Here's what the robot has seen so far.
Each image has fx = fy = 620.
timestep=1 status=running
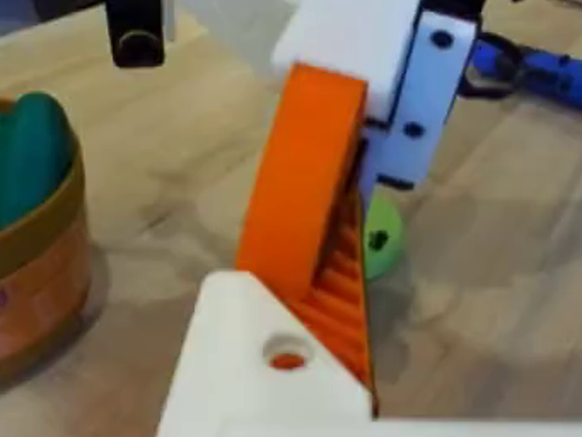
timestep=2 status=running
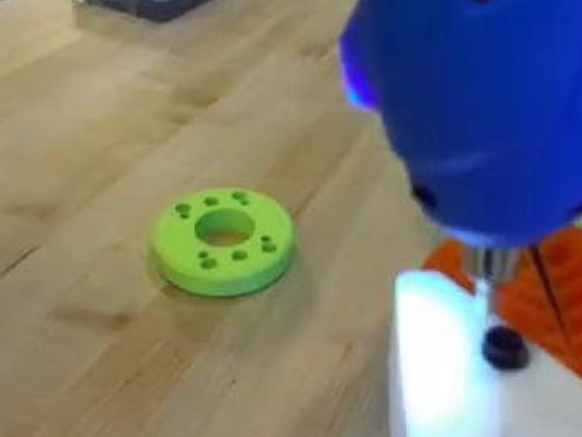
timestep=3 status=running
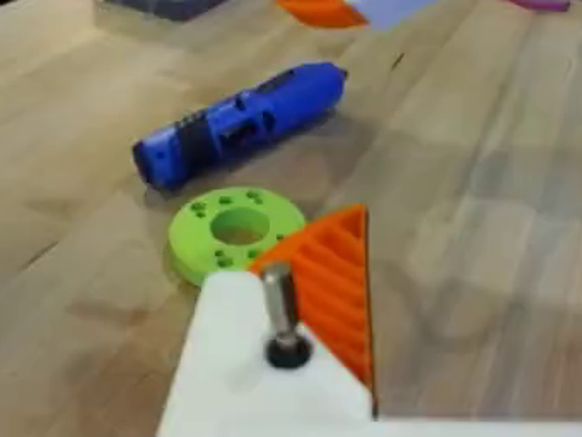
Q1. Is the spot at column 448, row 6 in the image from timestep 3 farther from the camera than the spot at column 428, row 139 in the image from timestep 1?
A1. yes

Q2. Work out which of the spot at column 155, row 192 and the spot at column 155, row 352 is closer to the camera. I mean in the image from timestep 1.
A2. the spot at column 155, row 352

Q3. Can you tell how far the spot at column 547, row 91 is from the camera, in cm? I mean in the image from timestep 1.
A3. 58.4 centimetres

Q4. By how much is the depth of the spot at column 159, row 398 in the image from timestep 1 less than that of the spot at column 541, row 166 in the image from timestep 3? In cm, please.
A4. 17.9 centimetres

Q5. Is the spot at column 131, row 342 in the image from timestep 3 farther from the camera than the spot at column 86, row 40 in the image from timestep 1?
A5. no

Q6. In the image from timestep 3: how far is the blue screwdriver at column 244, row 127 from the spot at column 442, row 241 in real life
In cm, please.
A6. 17.2 centimetres

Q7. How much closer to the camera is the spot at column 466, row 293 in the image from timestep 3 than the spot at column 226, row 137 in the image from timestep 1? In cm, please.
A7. 12.6 centimetres

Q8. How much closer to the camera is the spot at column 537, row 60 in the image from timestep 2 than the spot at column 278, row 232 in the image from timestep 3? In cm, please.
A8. 32.7 centimetres

